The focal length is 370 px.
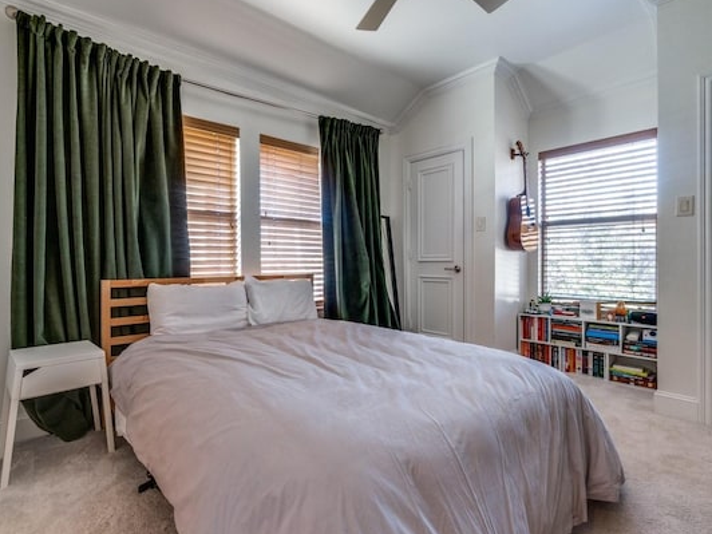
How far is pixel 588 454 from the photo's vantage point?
1.47m

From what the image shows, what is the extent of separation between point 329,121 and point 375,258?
137 cm

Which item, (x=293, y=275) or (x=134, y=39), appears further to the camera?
(x=293, y=275)

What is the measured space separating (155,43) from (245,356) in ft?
7.34

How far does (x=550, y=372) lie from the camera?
1499mm

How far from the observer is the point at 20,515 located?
1.38m

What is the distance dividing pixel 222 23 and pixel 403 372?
256 centimetres

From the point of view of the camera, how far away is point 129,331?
2253 millimetres

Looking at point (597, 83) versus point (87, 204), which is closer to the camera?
point (87, 204)

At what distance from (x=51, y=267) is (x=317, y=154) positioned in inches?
88.9

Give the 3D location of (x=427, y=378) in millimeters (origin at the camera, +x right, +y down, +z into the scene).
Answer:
(249, 392, 1333)

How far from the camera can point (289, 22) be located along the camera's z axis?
2670mm

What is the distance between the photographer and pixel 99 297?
215 cm

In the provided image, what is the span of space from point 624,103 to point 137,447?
4148 mm

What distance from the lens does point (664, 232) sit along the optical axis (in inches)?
101

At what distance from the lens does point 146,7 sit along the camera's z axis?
2.24 m

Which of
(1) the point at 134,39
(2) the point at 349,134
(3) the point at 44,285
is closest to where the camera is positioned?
(3) the point at 44,285

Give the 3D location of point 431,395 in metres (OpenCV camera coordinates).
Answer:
(0.23, 0.40, 1.16)

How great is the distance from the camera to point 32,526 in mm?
1332

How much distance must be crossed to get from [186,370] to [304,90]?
2.71 meters

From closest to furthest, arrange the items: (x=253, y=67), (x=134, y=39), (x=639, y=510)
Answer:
1. (x=639, y=510)
2. (x=134, y=39)
3. (x=253, y=67)

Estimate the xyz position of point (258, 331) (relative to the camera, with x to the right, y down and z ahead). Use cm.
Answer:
(-59, 39, 222)
